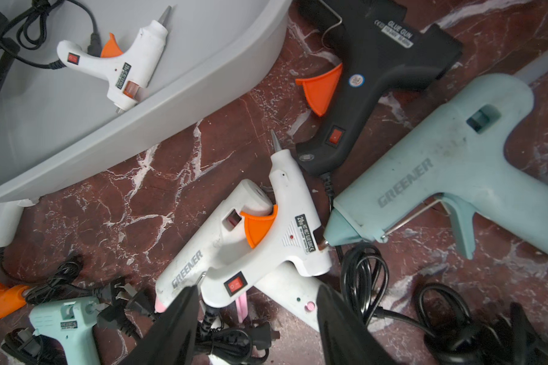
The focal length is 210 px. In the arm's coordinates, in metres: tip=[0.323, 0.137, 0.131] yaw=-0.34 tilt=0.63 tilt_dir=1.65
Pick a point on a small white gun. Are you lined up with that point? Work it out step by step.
Small white gun: pixel (278, 240)
Spot straight below the gripper: (283, 256)
Gap right in the image ≈ -0.004 m
Gap up in the image ≈ 0.012 m
Image right, in the arm's axes = (cos(yaw), sin(yaw)) = (cos(-0.34), sin(-0.34)) = (0.943, -0.333)
Image up, in the arm's axes = (-sin(yaw), cos(yaw)) = (0.333, 0.943)
Move = gap right × image right + gap up × image up = -0.004 × (0.943, -0.333) + 0.012 × (0.333, 0.943) = (0.000, 0.013) m
New position = tip + move = (0.323, 0.137) + (0.000, 0.013) = (0.323, 0.150) m
Length of the move = √(0.000² + 0.013²) = 0.013 m
Lined up (within 0.02 m)? 0.013 < 0.02, so yes
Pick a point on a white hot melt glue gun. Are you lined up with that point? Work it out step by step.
White hot melt glue gun: pixel (117, 67)
Spot straight below the gripper: (283, 256)
Gap right in the image ≈ -0.196 m
Gap up in the image ≈ 0.189 m
Image right, in the arm's axes = (cos(yaw), sin(yaw)) = (cos(-0.34), sin(-0.34)) = (0.943, -0.333)
Image up, in the arm's axes = (-sin(yaw), cos(yaw)) = (0.333, 0.943)
Move = gap right × image right + gap up × image up = -0.196 × (0.943, -0.333) + 0.189 × (0.333, 0.943) = (-0.122, 0.243) m
New position = tip + move = (0.323, 0.137) + (-0.122, 0.243) = (0.201, 0.380) m
Length of the move = √((-0.122)² + 0.243²) = 0.272 m
Lined up (within 0.02 m)? 0.272 ≥ 0.02, so no
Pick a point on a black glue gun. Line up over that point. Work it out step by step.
Black glue gun: pixel (376, 63)
Spot straight below the gripper: (283, 256)
Gap right in the image ≈ 0.076 m
Gap up in the image ≈ 0.143 m
Image right, in the arm's axes = (cos(yaw), sin(yaw)) = (cos(-0.34), sin(-0.34)) = (0.943, -0.333)
Image up, in the arm's axes = (-sin(yaw), cos(yaw)) = (0.333, 0.943)
Move = gap right × image right + gap up × image up = 0.076 × (0.943, -0.333) + 0.143 × (0.333, 0.943) = (0.119, 0.110) m
New position = tip + move = (0.323, 0.137) + (0.119, 0.110) = (0.442, 0.247) m
Length of the move = √(0.119² + 0.110²) = 0.162 m
Already lined up (within 0.02 m)? 0.162 ≥ 0.02, so no
